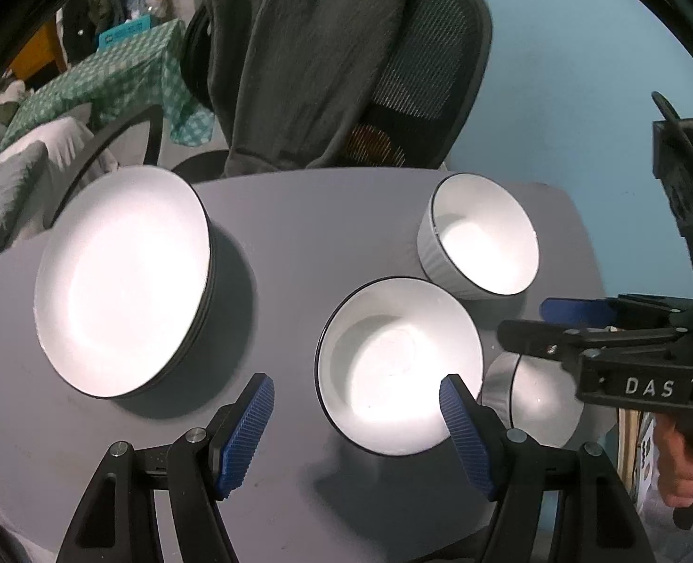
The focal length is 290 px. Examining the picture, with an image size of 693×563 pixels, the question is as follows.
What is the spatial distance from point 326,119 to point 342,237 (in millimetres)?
236

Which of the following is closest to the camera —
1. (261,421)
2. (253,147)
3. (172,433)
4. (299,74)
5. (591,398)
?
(591,398)

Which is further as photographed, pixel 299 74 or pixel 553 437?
pixel 299 74

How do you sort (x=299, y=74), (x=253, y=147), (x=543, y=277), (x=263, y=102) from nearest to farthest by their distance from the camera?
(x=543, y=277), (x=299, y=74), (x=263, y=102), (x=253, y=147)

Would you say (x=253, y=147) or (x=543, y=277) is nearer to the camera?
(x=543, y=277)

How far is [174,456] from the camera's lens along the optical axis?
2.35 inches

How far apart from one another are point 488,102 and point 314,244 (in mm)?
548

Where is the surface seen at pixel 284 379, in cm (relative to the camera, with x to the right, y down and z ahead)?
(-4.7, 7.2, 20.2)

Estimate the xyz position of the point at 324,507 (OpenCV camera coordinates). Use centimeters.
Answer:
(-1.9, 17.7, 17.7)

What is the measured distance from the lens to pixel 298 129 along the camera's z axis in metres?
0.393

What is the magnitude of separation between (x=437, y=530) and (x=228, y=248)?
0.313 metres

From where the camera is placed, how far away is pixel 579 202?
1.136ft

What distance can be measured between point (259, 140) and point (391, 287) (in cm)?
38.2

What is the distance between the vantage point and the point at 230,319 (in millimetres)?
206

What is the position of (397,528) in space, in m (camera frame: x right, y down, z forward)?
(0.042, 0.211, 0.179)

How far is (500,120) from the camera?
47.3 centimetres

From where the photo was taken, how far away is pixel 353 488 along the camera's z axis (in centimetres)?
18.6

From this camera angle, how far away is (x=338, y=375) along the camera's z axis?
19.1 centimetres

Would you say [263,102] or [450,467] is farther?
[263,102]

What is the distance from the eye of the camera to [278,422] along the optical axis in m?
0.192

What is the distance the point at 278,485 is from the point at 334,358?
112 millimetres

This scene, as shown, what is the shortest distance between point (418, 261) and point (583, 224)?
0.337 meters

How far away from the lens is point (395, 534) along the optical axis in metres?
0.177
